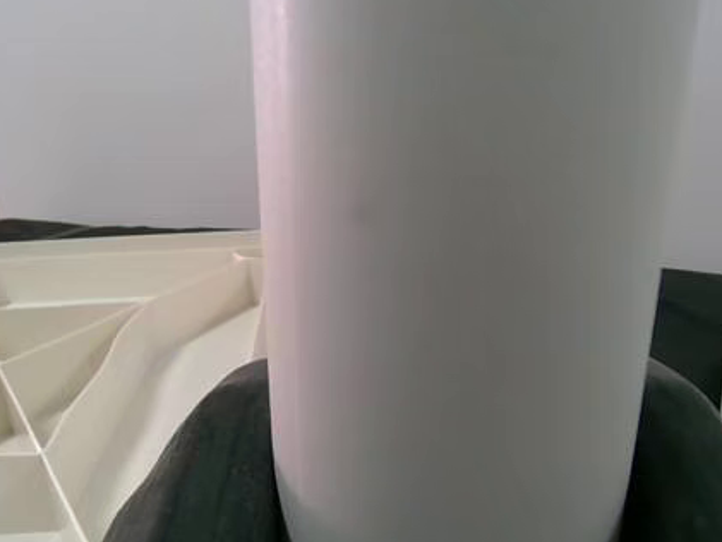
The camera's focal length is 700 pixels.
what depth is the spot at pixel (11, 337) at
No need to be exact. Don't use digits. Three hundred fifty millimetres
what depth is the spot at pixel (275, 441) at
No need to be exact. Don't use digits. Sixty-four millimetres
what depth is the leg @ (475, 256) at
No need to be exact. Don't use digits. Fifty-three millimetres
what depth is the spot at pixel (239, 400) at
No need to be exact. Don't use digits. Seventy-one millimetres
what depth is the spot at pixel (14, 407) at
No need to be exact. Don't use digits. Two hundred seventy-one millimetres
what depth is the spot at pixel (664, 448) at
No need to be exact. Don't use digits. Sixty-three millimetres
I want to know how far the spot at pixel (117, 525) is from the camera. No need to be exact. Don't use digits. Fifty-nine millimetres
